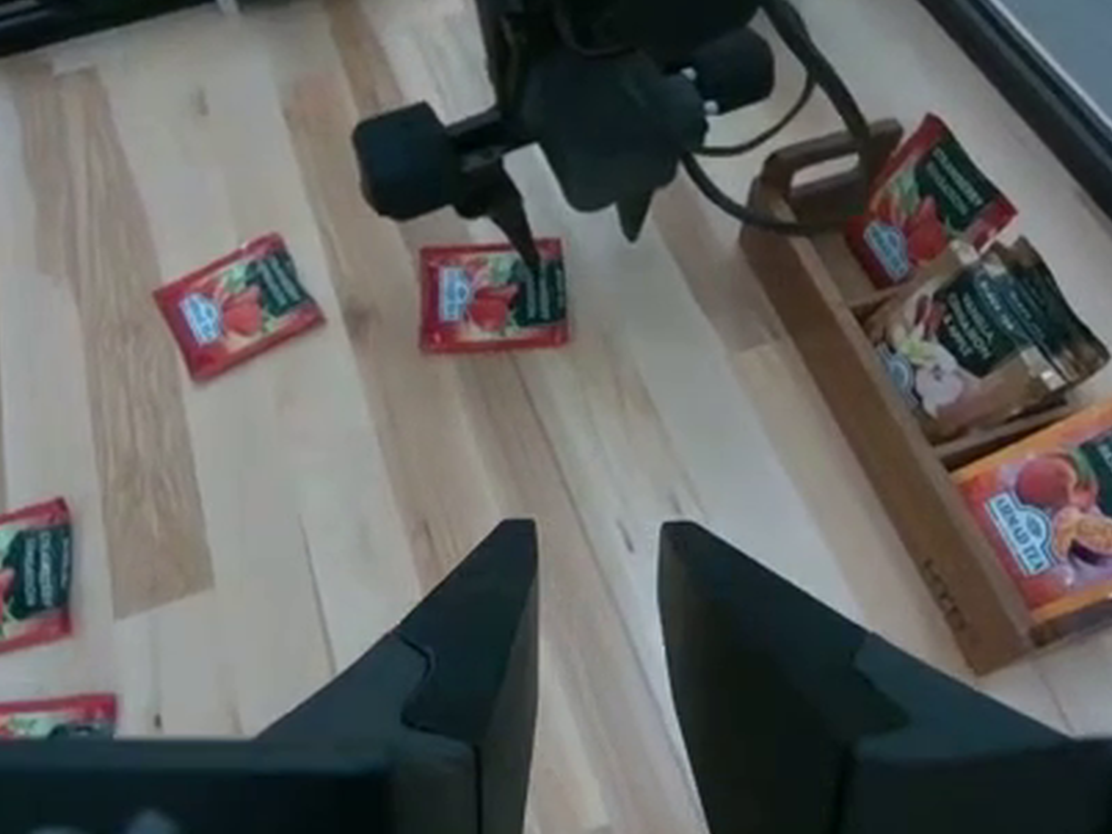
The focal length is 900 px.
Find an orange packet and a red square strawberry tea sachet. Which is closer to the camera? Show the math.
Orange packet: pixel (1096, 526), depth ≈ 33.3 cm
Red square strawberry tea sachet: pixel (495, 305), depth ≈ 46.4 cm
Depths: 33.3 < 46.4
Closer to the camera: orange packet
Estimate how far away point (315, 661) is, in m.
0.381
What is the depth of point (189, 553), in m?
0.408
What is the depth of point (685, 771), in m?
0.353
